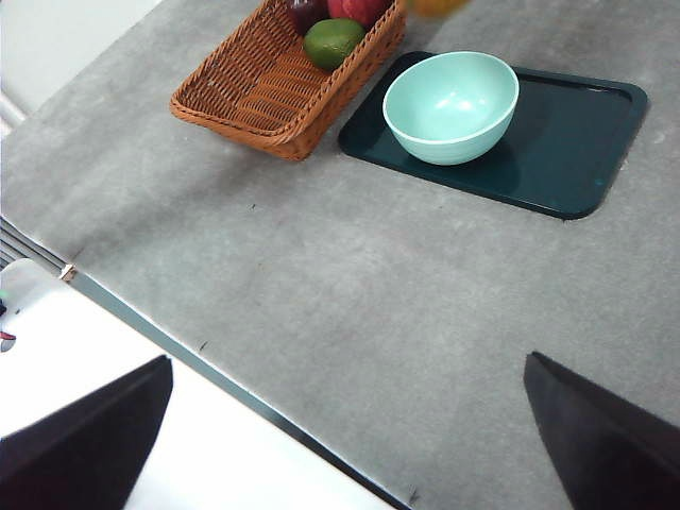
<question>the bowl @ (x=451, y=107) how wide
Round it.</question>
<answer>12 cm</answer>
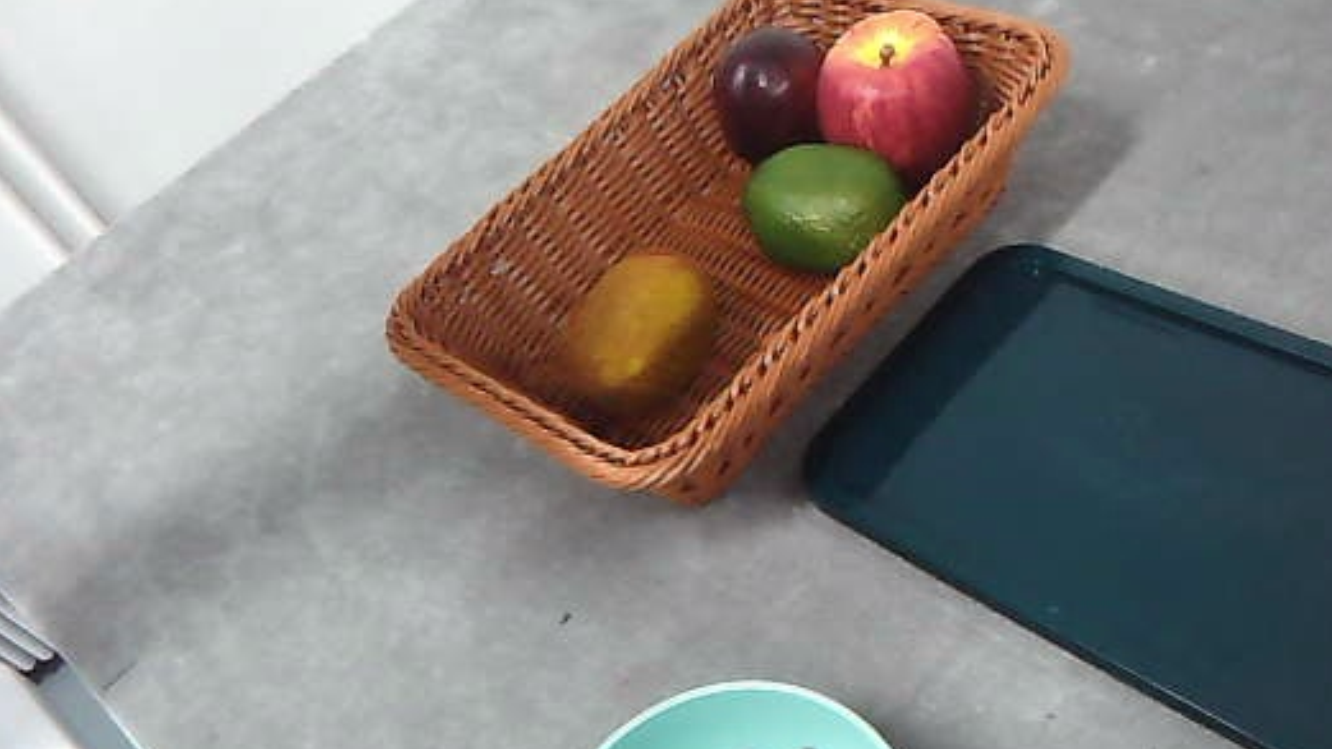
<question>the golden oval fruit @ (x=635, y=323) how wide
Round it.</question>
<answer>6 cm</answer>
